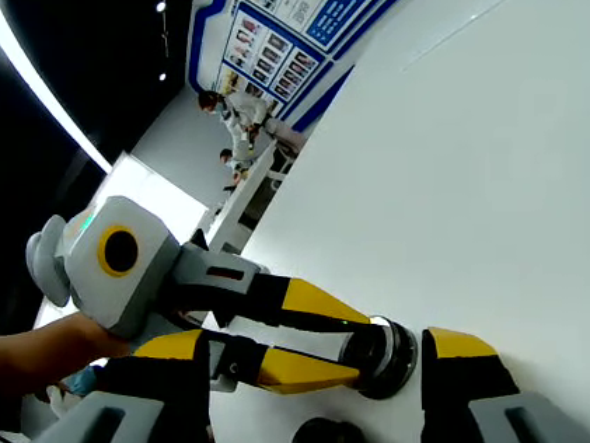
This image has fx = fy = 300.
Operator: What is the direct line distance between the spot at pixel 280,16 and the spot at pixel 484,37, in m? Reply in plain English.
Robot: Roughly 2.70 m.
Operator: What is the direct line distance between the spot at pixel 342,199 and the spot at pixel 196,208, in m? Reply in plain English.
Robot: Roughly 4.08 m.
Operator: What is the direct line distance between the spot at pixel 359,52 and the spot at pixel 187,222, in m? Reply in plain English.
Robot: Roughly 3.15 m.
